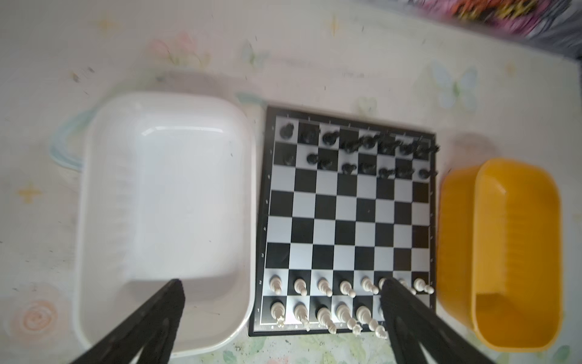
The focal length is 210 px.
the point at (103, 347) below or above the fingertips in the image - Below
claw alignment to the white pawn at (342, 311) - Right 8.0 cm, down 18.6 cm
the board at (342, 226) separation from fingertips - 21.7 cm
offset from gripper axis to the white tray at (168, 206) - Left 14.6 cm, down 6.5 cm
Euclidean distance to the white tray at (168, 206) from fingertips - 22.6 cm
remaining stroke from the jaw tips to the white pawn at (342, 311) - 10.5 cm
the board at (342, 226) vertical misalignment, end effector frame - Down 10.5 cm
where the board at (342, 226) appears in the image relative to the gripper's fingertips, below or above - Above
